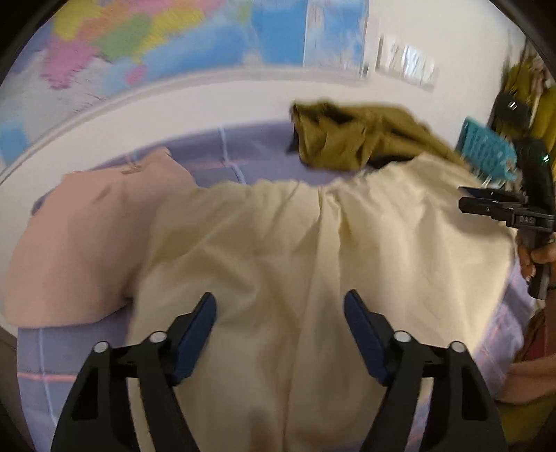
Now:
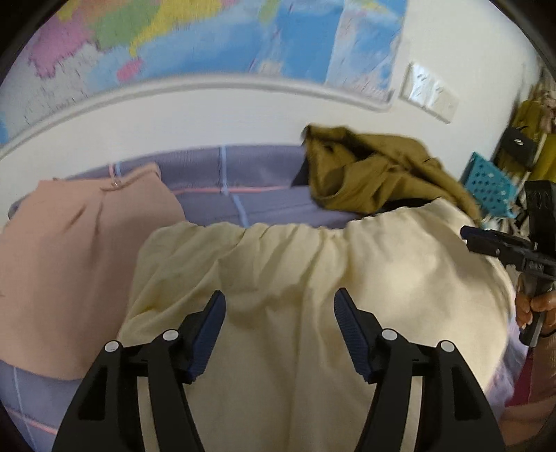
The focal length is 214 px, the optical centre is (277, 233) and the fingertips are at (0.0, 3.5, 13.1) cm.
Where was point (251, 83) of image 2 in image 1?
[239, 74]
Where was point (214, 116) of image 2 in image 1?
[211, 104]
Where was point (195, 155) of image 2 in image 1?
[199, 138]
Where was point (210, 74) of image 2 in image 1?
[205, 71]
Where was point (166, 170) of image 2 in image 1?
[176, 152]
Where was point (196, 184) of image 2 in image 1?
[202, 161]
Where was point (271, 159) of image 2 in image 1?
[265, 135]
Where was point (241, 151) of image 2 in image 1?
[238, 131]
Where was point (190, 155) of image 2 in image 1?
[195, 138]
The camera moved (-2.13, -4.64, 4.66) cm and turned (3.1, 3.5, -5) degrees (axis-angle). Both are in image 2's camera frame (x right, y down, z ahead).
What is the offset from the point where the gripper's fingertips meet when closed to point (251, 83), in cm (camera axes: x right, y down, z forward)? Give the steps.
Match in image 1: (239, 74)
Lens distortion: too large to triangulate
Estimated depth ≈ 23.7 cm
Right of the camera ≈ -3.6 cm
Down from the camera ≈ -20.4 cm
From the fingertips = (right, down, depth) − fingertips = (-3.6, -20.4, 23.7) − (0.0, 3.5, 13.1) = (-3.6, -23.9, 10.6) cm
Between the fingers? no
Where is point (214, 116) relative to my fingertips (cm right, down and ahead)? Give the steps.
Match in image 1: (211, 104)
Lens distortion: too large to triangulate
Estimated depth ≈ 25.9 cm
Right of the camera ≈ -8.9 cm
Down from the camera ≈ -16.5 cm
From the fingertips = (right, down, depth) − fingertips = (-8.9, -16.5, 25.9) − (0.0, 3.5, 13.1) = (-8.9, -20.0, 12.8) cm
Between the fingers? no
